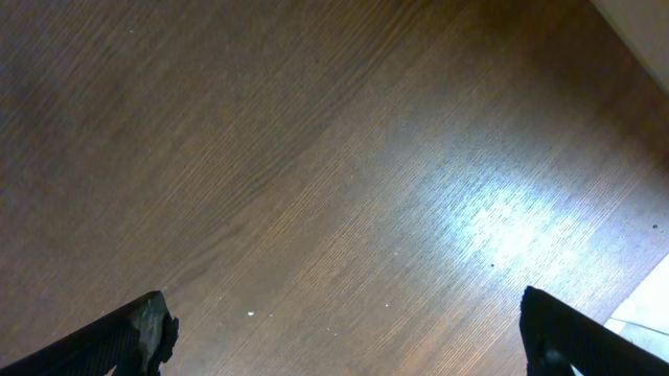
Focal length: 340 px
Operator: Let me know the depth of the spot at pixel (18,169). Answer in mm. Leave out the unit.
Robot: 280
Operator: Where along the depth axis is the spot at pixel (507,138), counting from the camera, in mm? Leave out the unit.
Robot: 327
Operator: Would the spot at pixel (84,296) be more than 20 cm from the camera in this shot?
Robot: yes
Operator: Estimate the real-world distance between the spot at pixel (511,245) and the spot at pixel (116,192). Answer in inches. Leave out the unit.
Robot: 14.9
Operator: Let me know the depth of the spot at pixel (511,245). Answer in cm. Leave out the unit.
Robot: 34.6
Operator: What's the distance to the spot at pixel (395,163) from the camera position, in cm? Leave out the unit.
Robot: 31.7
